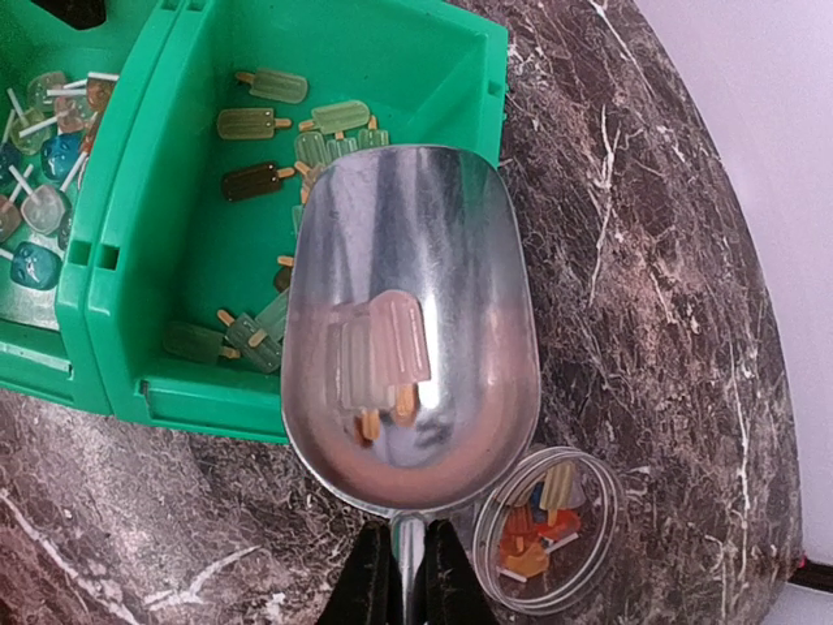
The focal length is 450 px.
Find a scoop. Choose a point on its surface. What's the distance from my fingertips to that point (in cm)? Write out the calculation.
Where the fingertips would meet: pixel (405, 539), depth ≈ 9.4 cm
Scoop: pixel (414, 220), depth ≈ 11.2 cm
Ahead = object depth - fingertip depth = 11.2 - 9.4 = 1.8 cm
Right of the fingertips ≈ 0.2 cm
Down from the fingertips ≈ -7.6 cm
Distance = √(ahead² + right² + down²) = √(1.8² + 0.2² + (-7.6)²) = 7.8 cm
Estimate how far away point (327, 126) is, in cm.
20.2
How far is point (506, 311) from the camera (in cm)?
10.7
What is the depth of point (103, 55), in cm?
15.8
